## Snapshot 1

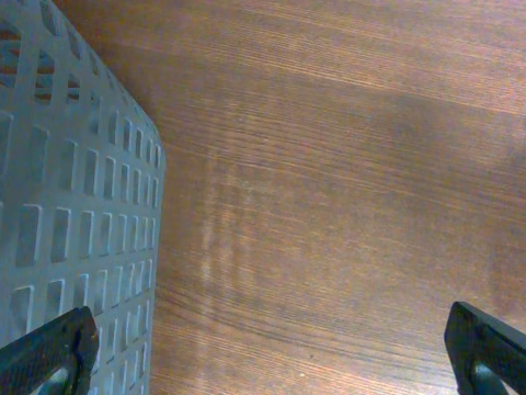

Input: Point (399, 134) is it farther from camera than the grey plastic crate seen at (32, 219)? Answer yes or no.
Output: yes
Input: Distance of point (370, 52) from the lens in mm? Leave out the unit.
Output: 371
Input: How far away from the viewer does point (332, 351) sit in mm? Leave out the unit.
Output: 343
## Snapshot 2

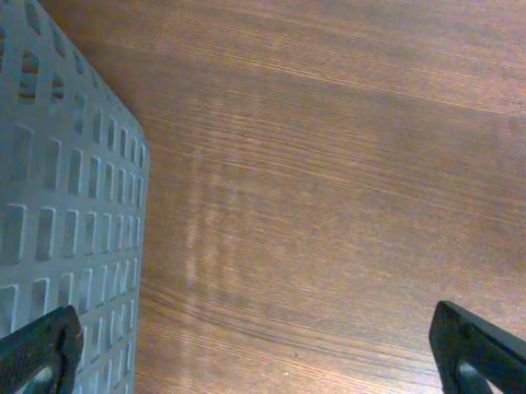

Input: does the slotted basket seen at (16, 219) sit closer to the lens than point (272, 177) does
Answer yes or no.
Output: yes
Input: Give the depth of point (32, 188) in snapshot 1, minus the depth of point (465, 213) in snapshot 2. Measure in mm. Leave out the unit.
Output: -187
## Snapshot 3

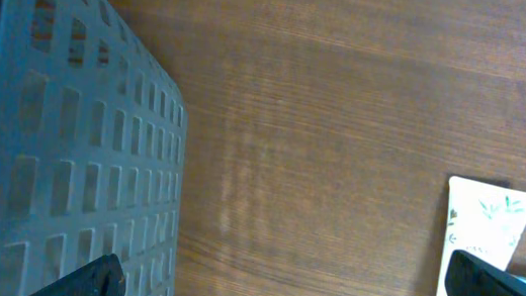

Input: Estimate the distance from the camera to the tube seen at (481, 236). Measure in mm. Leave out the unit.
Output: 310
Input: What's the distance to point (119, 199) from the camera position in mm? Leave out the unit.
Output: 224
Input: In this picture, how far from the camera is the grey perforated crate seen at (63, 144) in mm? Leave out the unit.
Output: 164
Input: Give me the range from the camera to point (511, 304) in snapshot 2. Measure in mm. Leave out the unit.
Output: 334
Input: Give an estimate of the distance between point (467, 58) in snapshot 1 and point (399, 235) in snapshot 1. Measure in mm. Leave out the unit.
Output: 196
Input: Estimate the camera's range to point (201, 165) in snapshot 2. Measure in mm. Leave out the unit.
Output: 376
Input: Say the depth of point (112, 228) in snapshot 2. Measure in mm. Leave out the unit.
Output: 277
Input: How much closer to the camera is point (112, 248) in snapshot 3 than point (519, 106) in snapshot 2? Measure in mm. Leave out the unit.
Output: 140
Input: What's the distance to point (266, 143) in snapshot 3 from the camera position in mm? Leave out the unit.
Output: 373
